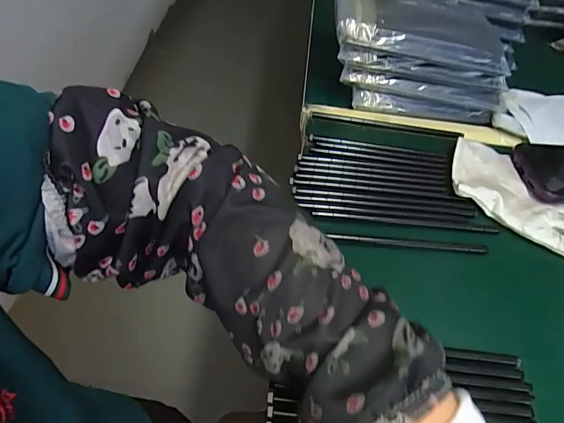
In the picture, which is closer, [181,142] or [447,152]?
[181,142]

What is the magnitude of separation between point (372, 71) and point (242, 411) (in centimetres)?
75.1

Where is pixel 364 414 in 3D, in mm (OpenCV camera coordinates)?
(34, 84, 161)

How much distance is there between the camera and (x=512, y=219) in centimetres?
35.6

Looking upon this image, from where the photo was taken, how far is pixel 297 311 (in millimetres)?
182

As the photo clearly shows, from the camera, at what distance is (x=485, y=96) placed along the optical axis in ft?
1.43

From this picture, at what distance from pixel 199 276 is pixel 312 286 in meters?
0.06

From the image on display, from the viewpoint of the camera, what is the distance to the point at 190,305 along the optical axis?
665 millimetres

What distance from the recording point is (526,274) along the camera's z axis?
1.123 ft

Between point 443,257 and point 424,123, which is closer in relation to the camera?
point 443,257

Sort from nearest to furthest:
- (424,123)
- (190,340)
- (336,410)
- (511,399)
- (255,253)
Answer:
(336,410) < (255,253) < (511,399) < (424,123) < (190,340)

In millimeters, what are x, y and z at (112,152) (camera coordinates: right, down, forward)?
(-79, -28, 185)

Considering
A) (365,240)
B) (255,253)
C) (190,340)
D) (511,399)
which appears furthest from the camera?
(190,340)

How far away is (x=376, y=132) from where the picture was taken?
1.413 ft

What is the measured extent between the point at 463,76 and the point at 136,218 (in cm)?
38.8

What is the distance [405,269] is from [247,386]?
624 mm

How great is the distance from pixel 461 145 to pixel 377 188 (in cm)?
11.2

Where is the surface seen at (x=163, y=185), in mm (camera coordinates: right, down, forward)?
(-57, -13, 192)

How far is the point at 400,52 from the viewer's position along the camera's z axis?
1.337 ft

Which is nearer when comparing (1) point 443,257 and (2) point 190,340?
(1) point 443,257

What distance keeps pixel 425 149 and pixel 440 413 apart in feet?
0.98

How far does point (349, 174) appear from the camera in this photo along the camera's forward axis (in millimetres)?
378

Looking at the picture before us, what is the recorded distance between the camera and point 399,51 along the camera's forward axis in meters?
0.41
